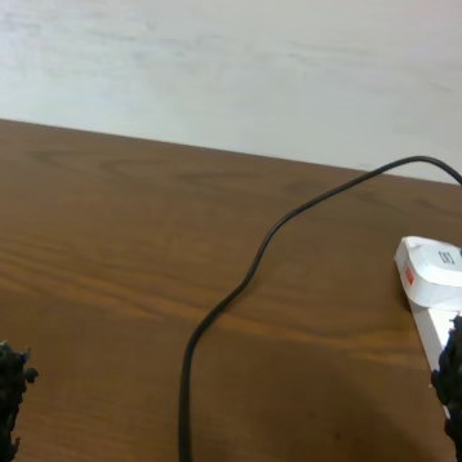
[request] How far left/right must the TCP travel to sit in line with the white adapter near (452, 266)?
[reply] Roughly 175mm to the right.
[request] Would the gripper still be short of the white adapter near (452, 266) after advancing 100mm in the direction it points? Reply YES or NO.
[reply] YES
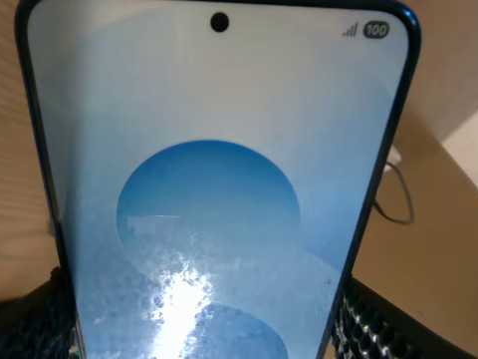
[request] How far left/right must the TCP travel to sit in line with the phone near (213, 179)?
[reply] Roughly 3mm to the right.
